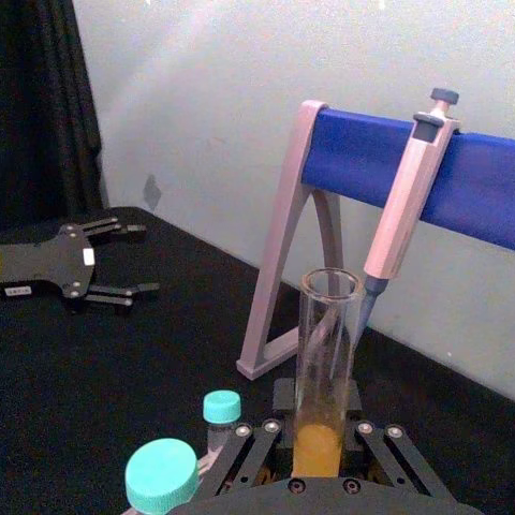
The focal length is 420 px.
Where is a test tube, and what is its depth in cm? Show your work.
Pixel: (337, 329)
Opposite edges: (297, 371), (350, 374)
Apparent size = √((350 − 297)² + (374 − 371)²) = 53 px
Actual size ≈ 1.5 cm
Depth = focal length × actual size ÷ apparent size = 420 × 1.5 ÷ 53 = 11.9 cm
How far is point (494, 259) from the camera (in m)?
0.411
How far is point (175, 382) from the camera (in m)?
0.425
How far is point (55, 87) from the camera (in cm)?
83.6
